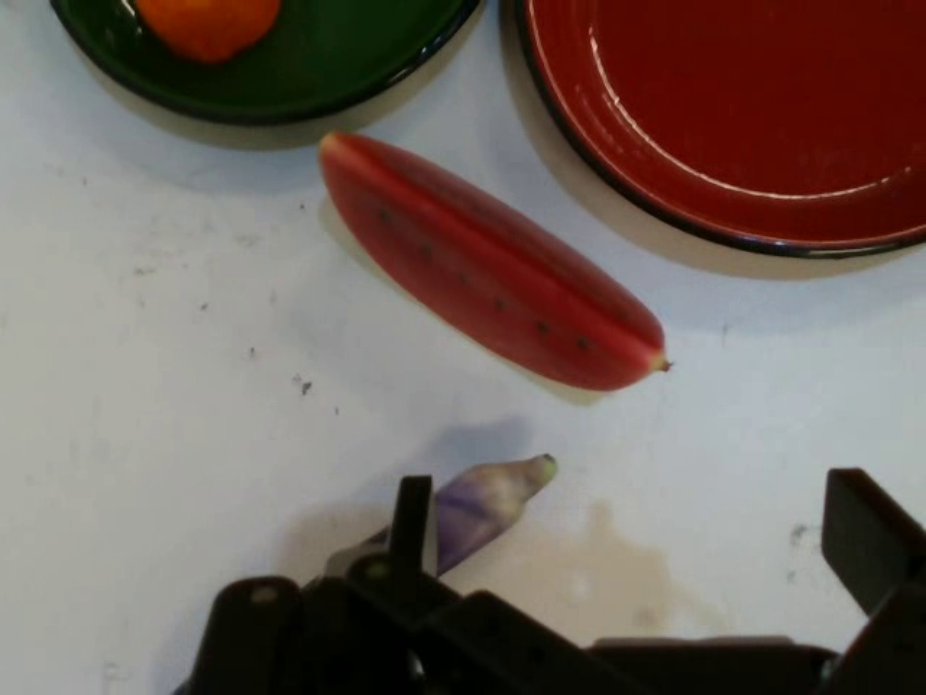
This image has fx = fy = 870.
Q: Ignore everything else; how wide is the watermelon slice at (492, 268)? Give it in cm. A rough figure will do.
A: I'd say 6 cm.
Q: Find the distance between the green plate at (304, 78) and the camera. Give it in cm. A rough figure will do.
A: Close to 40 cm.
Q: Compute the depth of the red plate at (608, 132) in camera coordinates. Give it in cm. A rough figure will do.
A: Approximately 37 cm.
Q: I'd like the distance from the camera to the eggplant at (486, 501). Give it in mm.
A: It's about 351 mm away.
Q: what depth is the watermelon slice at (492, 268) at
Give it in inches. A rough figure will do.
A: Looks like 13 in.
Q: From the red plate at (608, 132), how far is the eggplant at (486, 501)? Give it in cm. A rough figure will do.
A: That's roughly 16 cm.
